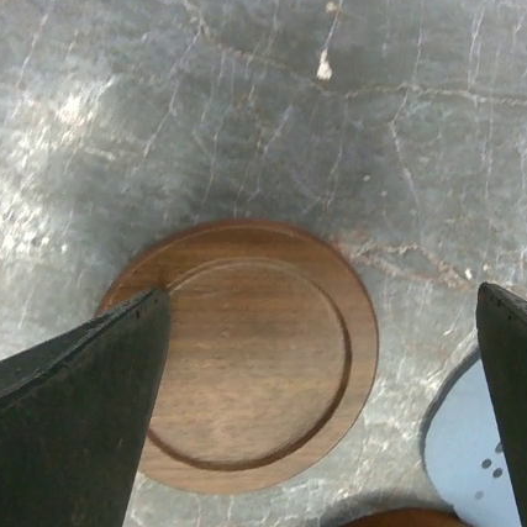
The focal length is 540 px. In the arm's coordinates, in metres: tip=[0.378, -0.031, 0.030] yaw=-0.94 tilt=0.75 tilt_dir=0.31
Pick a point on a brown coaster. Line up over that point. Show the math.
Brown coaster: at (273, 336)
Where the gripper would land: (307, 285)
Offset right in the image ≈ -0.011 m
Offset up in the image ≈ -0.015 m
Image right, in the arm's axes = (cos(yaw), sin(yaw)) = (cos(-0.94), sin(-0.94)) = (0.590, -0.808)
Image up, in the arm's axes = (-sin(yaw), cos(yaw)) = (0.808, 0.590)
Move = offset right * image right + offset up * image up = -0.011 * (0.590, -0.808) + (-0.015) * (0.808, 0.590) = (-0.019, 0.000) m
Goal = tip + move = (0.378, -0.031) + (-0.019, 0.000) = (0.359, -0.031) m
Length of the move = sqrt((-0.019)^2 + 0.000^2) = 0.019 m
Already lined up (within 0.02 m)? 0.019 < 0.02, so yes
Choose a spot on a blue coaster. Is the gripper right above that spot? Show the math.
Blue coaster: at (465, 462)
Where the gripper would land: (307, 285)
Offset right in the image ≈ 0.062 m
Offset up in the image ≈ -0.078 m
Image right, in the arm's axes = (cos(yaw), sin(yaw)) = (cos(-0.94), sin(-0.94)) = (0.590, -0.808)
Image up, in the arm's axes = (-sin(yaw), cos(yaw)) = (0.808, 0.590)
Move = offset right * image right + offset up * image up = 0.062 * (0.590, -0.808) + (-0.078) * (0.808, 0.590) = (-0.026, -0.096) m
Goal = tip + move = (0.378, -0.031) + (-0.026, -0.096) = (0.352, -0.127) m
Length of the move = sqrt((-0.026)^2 + (-0.096)^2) = 0.099 m
Lined up (within 0.02 m)? 0.099 >= 0.02, so no
